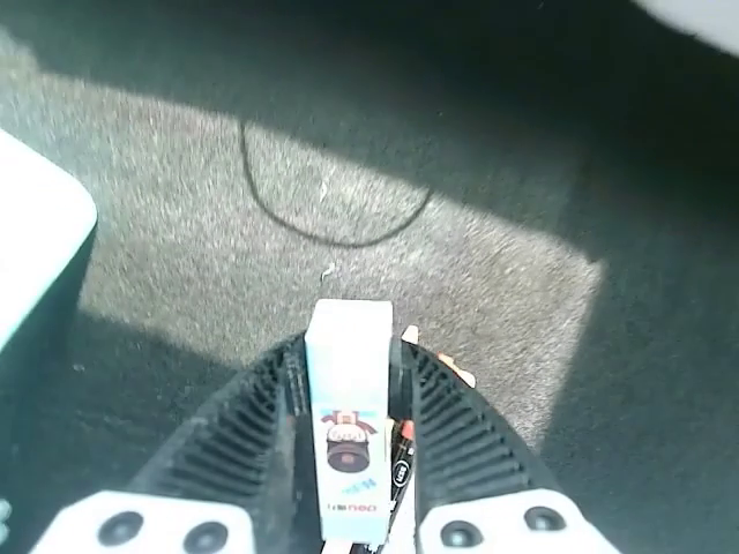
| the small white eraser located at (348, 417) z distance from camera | 13 cm |
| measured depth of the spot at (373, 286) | 25 cm |
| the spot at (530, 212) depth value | 26 cm |
